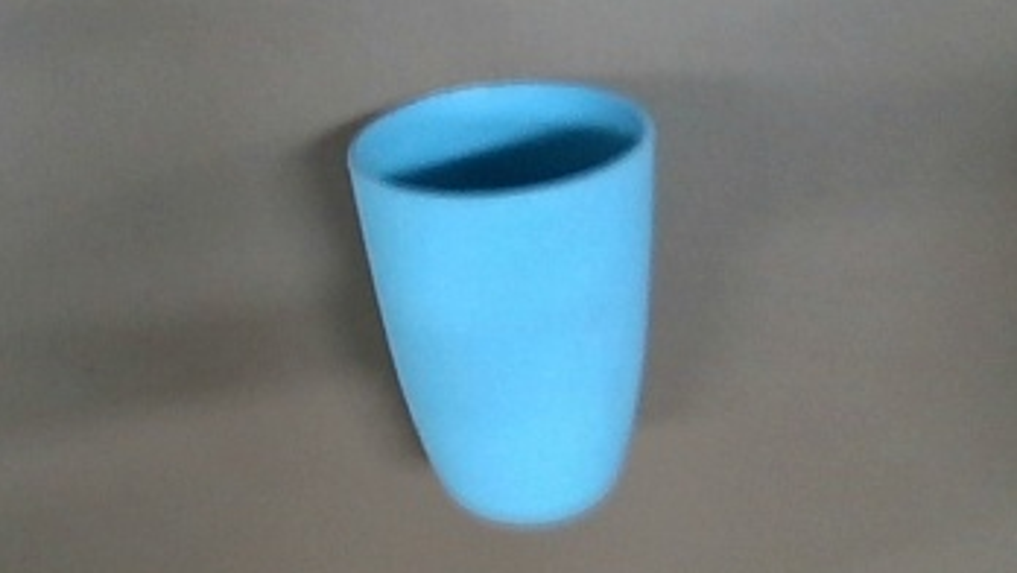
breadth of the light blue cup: 3 inches
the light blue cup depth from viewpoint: 11 inches
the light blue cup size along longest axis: 5 inches
